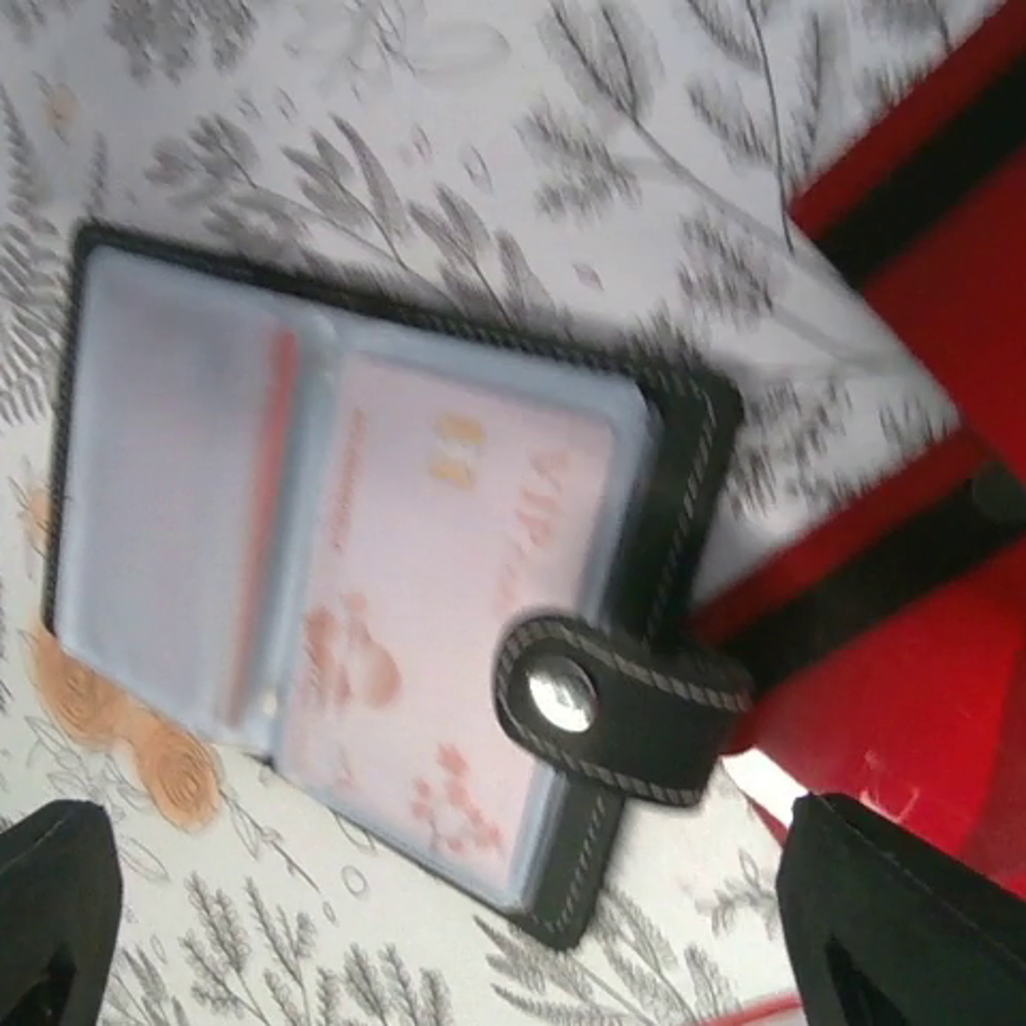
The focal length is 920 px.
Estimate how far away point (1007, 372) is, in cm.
11.9
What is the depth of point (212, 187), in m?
0.195
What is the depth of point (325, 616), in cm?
17.7
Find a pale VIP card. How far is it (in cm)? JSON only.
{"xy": [471, 469], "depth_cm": 15.6}
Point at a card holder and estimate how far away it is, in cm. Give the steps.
Location: (387, 490)
Edges: (331, 809), (448, 314)
Size in pixels = √((448 − 331)² + (809 − 314)²) = 509 px
Actual size ≈ 9.9 cm
Distance from the camera = focal length × actual size ÷ size in pixels = 920 × 9.9 ÷ 509 = 17.9 cm
